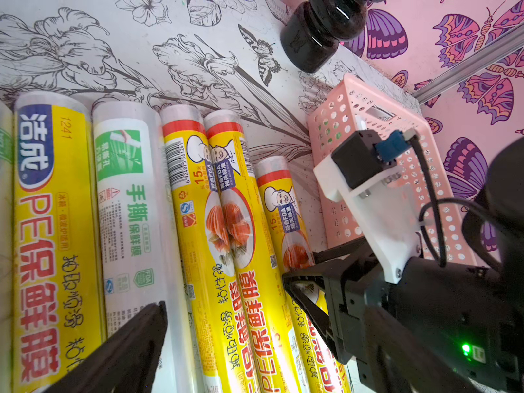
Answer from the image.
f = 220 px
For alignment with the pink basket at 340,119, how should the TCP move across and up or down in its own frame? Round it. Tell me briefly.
Go 0.10 meters to the right and 0.04 meters up.
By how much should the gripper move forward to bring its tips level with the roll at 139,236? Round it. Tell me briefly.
About 0.05 meters.
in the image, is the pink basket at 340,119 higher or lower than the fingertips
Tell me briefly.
In the image, the pink basket at 340,119 appears higher than the fingertips.
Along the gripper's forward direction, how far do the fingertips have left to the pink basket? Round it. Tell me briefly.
Approx. 0.24 meters.
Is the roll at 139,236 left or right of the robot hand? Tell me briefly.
Left, that's it.
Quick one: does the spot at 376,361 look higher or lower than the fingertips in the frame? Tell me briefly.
The spot at 376,361 is lower in the frame.
